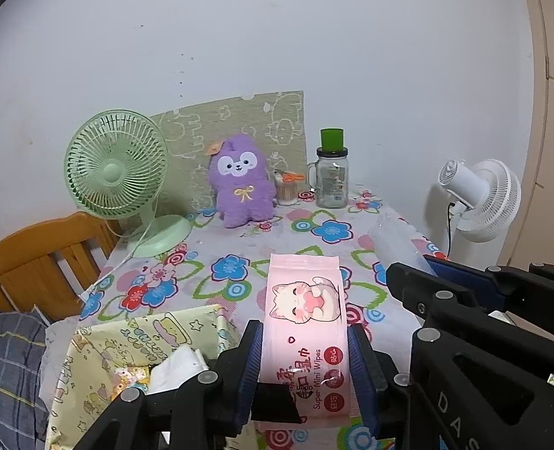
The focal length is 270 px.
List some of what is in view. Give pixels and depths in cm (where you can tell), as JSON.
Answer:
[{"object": "table", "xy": [390, 303]}, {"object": "yellow fabric bin", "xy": [137, 347], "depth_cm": 24.7}]

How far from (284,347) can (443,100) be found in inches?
35.91

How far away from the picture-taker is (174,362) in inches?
8.71

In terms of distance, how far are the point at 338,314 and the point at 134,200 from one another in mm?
464

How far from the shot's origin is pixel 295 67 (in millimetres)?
589

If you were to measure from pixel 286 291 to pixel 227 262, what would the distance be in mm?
364

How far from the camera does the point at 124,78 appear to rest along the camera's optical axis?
1.672 feet

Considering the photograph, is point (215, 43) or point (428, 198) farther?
point (428, 198)

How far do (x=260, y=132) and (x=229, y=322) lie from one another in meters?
0.530

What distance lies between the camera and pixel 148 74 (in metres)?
0.524

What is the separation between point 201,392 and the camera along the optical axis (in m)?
0.065

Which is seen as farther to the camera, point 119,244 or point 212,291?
point 119,244

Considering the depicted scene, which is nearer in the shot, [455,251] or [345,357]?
[345,357]

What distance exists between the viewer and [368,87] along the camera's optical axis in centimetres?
63.8

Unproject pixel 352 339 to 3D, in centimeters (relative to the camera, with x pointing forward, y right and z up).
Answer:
(9.9, 3.1, -4.7)

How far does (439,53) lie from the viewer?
59.4cm

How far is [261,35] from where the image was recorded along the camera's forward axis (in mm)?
535

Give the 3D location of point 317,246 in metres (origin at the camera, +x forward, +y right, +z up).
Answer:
(0.494, 0.076, -0.039)
